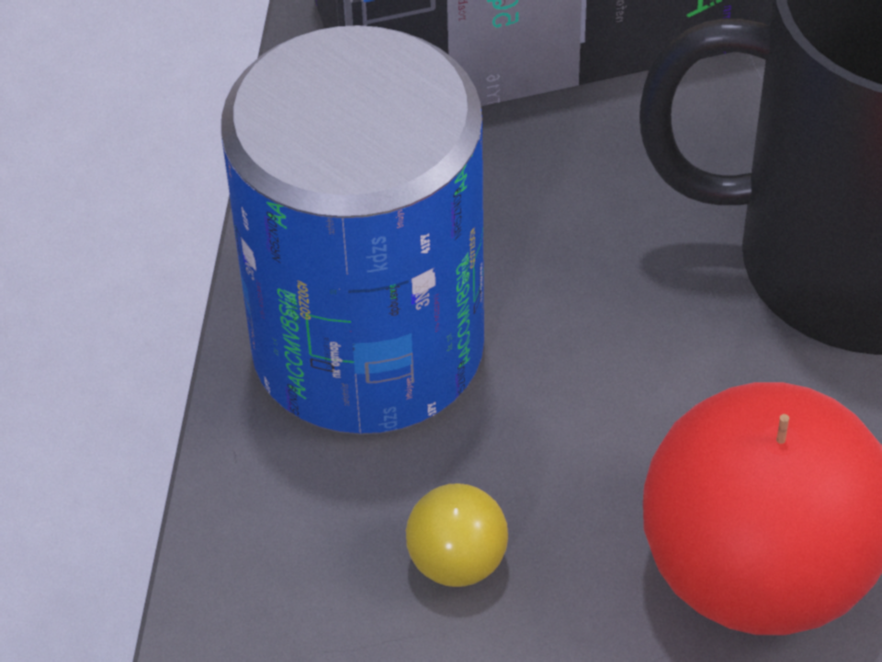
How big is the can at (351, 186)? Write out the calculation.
Actual size ~ 12.6 cm
Edges: (350, 26), (355, 434)
Apparent size = sqrt((355 - 350)**2 + (434 - 26)**2) = 408 px
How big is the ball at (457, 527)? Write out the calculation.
Actual size ~ 2.9 cm
Edges: (457, 484), (457, 586)
Apparent size = 586 - 484 = 102 px
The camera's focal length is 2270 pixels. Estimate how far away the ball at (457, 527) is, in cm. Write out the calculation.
Depth = focal length * actual size / apparent size = 2270 * 2.9 / 102 = 64.5 cm
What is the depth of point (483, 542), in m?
0.649
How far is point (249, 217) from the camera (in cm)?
64.0
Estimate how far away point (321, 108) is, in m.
0.639
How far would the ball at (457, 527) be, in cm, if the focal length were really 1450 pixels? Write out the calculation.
Depth = focal length * actual size / apparent size = 1450 * 2.9 / 102 = 41.2 cm
